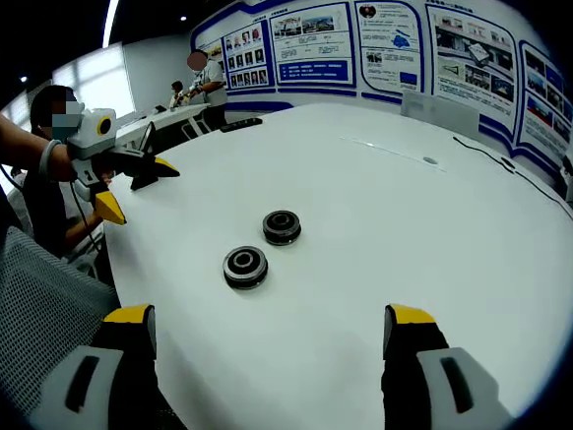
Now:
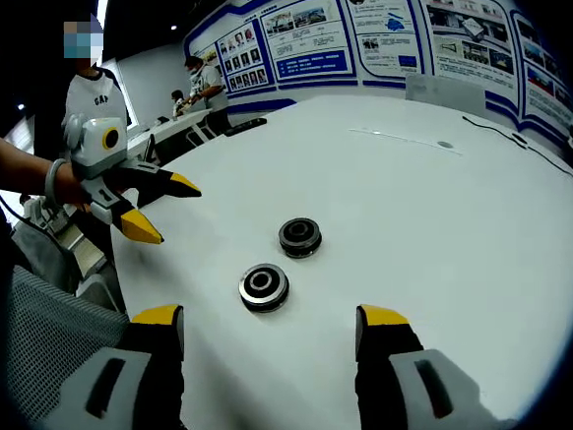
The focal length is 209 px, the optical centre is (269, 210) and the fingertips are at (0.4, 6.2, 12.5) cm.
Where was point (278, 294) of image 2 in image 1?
[257, 273]
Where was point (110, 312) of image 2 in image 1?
[100, 285]
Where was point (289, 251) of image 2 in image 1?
[270, 238]
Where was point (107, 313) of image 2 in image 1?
[98, 285]
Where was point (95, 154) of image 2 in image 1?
[90, 138]
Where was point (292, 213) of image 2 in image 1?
[277, 206]
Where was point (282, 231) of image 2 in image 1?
[265, 220]
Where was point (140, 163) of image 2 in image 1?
[128, 149]
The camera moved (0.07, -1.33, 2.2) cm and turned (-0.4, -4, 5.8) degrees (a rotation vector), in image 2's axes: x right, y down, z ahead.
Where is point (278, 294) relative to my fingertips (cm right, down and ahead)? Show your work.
Same point in image 1: (257, 273)
Lens distortion: too large to triangulate
Depth by eye ~ 15.6 cm
Right of the camera ~ 0.7 cm
Down from the camera ~ 6.7 cm
From the fingertips = (right, down, depth) - fingertips = (0.7, 6.7, 15.6) - (0.4, 6.2, 12.5) = (0.3, 0.5, 3.1) cm
Between the fingers? no
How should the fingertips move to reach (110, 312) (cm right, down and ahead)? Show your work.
Same point in image 1: (100, 285)
Lens distortion: too large to triangulate
Depth by eye ~ 17.2 cm
Right of the camera ~ -19.0 cm
Down from the camera ~ 12.2 cm
From the fingertips = (right, down, depth) - fingertips = (-19.0, 12.2, 17.2) - (0.4, 6.2, 12.5) = (-19.4, 6.0, 4.7) cm
Between the fingers? no
